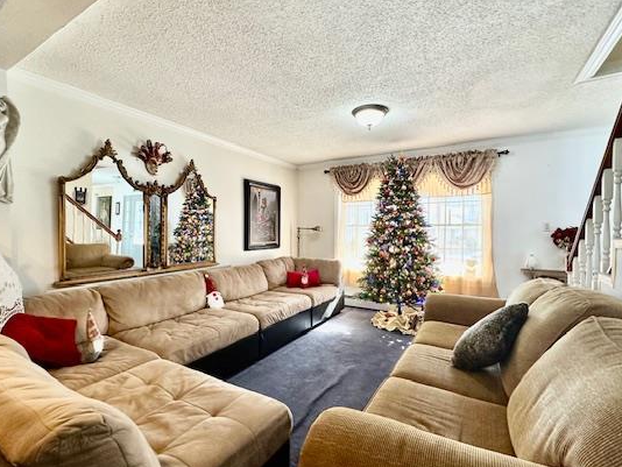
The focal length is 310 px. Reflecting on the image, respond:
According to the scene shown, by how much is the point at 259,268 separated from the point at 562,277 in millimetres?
3749

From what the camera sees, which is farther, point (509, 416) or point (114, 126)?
point (114, 126)

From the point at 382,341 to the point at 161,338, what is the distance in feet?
7.59

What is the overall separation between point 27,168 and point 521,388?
11.3 ft

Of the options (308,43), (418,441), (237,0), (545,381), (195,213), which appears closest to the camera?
(418,441)

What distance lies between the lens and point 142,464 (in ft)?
2.48

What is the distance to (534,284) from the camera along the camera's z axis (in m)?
2.15

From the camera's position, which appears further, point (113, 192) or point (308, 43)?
point (113, 192)

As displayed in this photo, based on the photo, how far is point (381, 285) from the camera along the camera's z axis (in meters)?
4.23

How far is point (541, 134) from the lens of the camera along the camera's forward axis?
3.97 meters

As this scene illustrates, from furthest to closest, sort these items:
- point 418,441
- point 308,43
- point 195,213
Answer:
point 195,213
point 308,43
point 418,441

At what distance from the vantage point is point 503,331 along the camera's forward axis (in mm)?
1665

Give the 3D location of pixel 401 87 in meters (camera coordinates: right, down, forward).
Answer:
(0.75, -1.21, 2.62)

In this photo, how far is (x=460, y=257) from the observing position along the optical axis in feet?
14.5

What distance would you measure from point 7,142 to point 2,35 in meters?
0.66

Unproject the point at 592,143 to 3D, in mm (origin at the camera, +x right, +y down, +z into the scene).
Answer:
(3319, -1056, 3748)

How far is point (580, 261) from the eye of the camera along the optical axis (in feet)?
7.38

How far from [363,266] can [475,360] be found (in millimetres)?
3079

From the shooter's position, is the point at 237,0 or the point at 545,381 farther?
the point at 237,0

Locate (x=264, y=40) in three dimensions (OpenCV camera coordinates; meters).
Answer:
(-0.29, -1.20, 1.95)

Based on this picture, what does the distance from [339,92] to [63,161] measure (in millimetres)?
2406

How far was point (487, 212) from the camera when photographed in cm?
422

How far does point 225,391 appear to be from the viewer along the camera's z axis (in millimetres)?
1547
